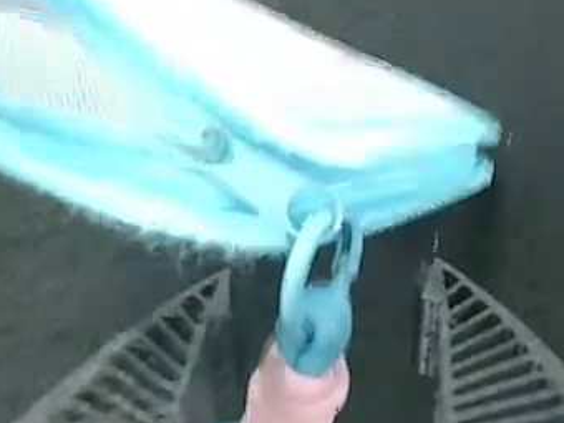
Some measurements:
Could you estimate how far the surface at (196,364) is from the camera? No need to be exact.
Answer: The surface at (196,364) sits about 0.11 m away.
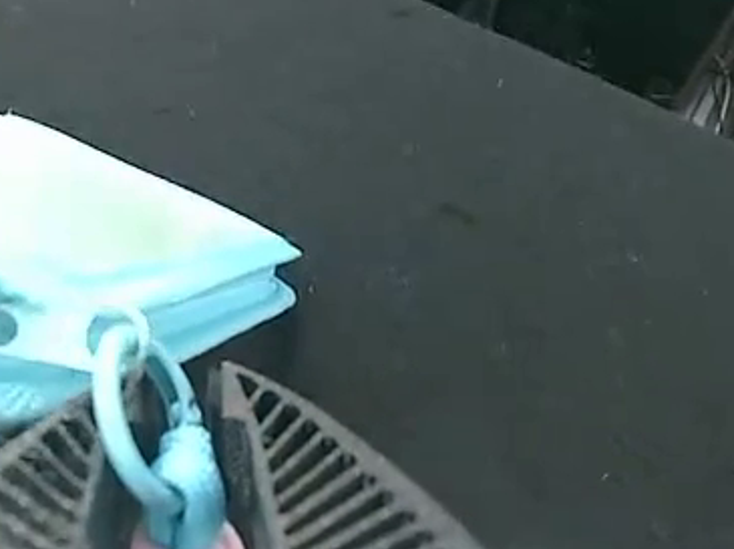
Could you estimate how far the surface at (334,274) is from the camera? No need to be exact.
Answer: The surface at (334,274) sits about 0.31 m away.
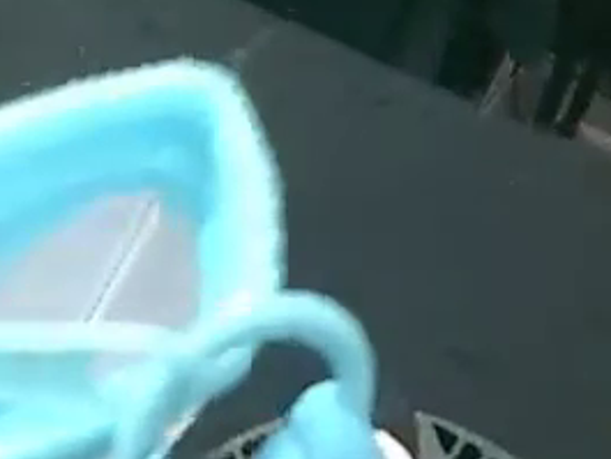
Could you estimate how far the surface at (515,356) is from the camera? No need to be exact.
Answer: The surface at (515,356) sits about 0.33 m away.
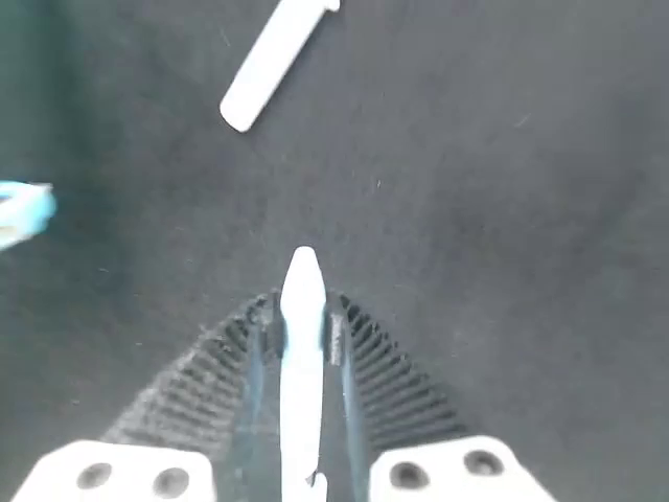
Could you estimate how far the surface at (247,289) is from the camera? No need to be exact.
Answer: The surface at (247,289) sits about 0.22 m away.
